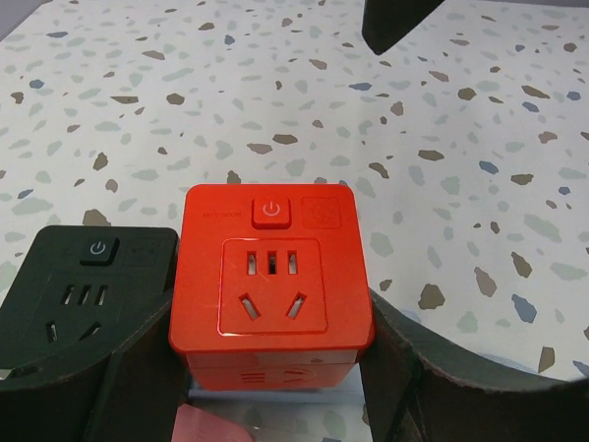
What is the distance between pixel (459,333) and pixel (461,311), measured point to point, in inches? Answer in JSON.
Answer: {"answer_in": 0.6}
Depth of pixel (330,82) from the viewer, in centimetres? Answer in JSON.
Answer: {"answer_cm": 37.0}
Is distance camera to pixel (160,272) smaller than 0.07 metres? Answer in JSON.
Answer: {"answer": false}
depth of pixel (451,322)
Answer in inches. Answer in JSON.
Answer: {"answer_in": 8.9}
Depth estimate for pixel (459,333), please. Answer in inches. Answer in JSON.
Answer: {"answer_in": 8.8}
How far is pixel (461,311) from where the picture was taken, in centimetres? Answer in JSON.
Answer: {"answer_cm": 23.1}
